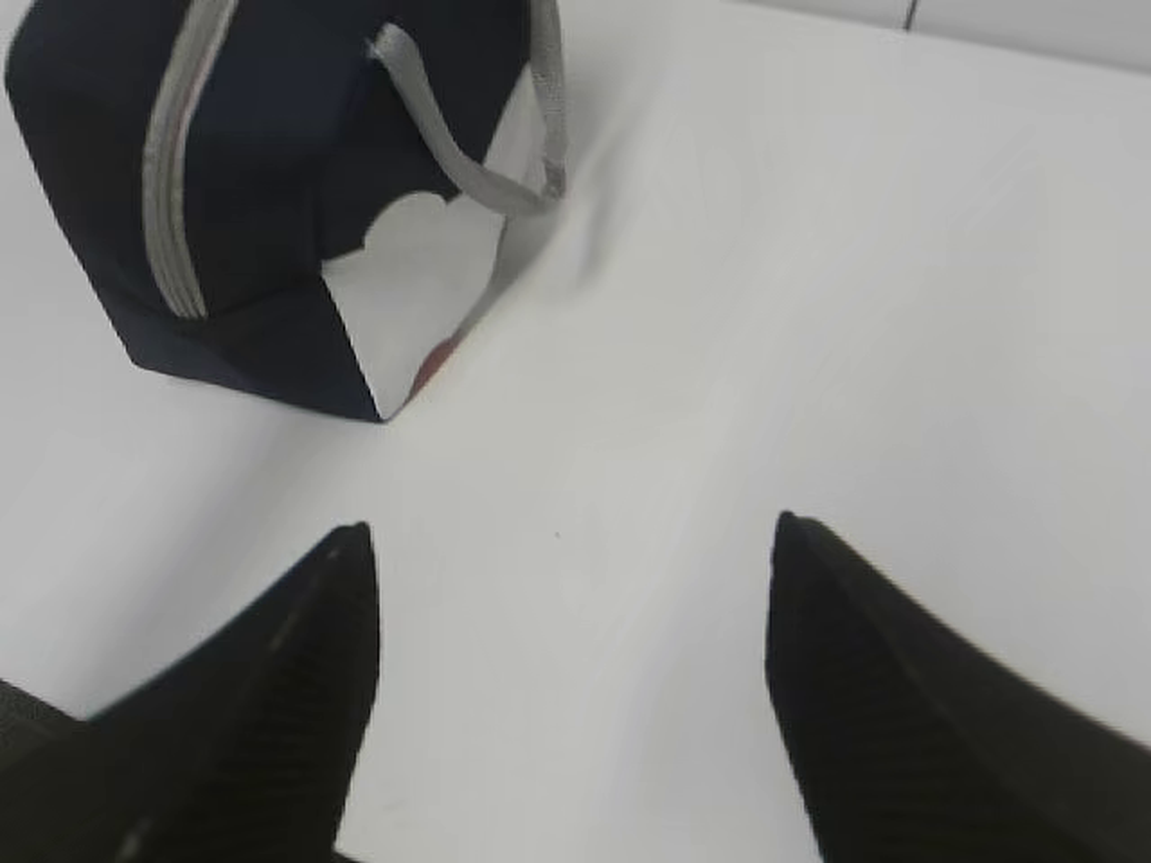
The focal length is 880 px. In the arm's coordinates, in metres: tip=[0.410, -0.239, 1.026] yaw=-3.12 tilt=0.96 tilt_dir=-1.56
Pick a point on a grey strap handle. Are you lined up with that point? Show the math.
Grey strap handle: pixel (434, 133)
Going straight down, the gripper lands at: (550, 806)
Offset right in the picture ~ -0.045 m
Offset up in the picture ~ 0.222 m
Picture right, in the arm's axes = (cos(yaw), sin(yaw)) = (cos(-3.12), sin(-3.12)) = (-1.000, -0.022)
Picture up, in the arm's axes = (-sin(yaw), cos(yaw)) = (0.022, -1.000)
Move = offset right * picture right + offset up * picture up = -0.045 * (-1.000, -0.022) + 0.222 * (0.022, -1.000) = (0.050, -0.221) m
New position = tip + move = (0.410, -0.239) + (0.050, -0.221) = (0.460, -0.460) m
Distance to move = sqrt(0.050**2 + (-0.221)**2) = 0.227 m
Lined up (within 0.02 m)? 0.227 >= 0.02, so no
